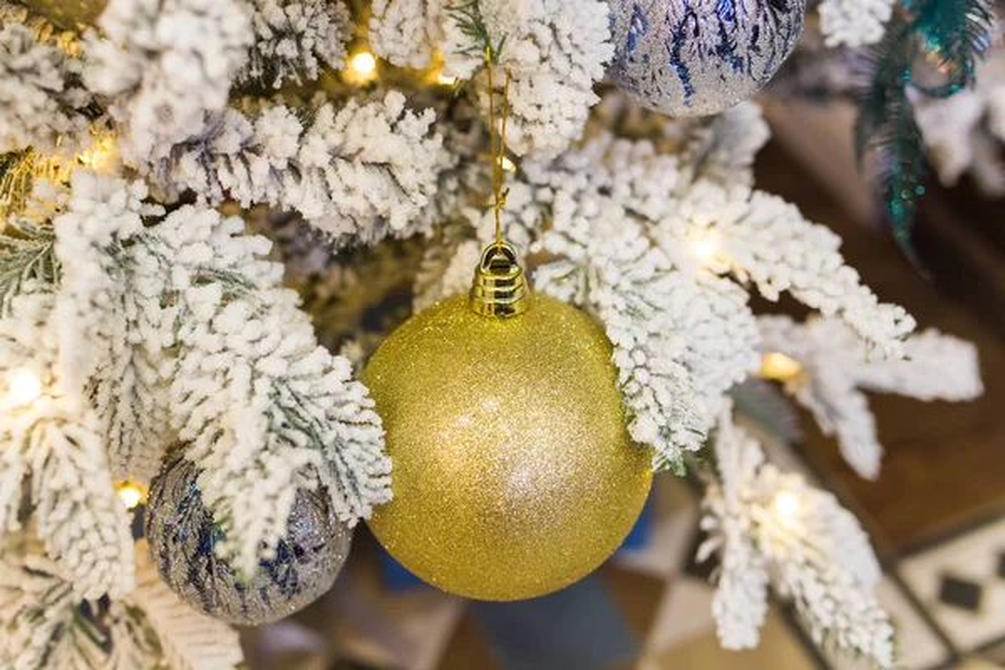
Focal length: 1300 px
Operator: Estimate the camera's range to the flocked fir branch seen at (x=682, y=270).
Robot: Looks like 403 mm.
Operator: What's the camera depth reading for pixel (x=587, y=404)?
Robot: About 365 mm from the camera.
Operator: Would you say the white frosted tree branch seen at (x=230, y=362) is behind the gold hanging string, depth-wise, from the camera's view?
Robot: Nope
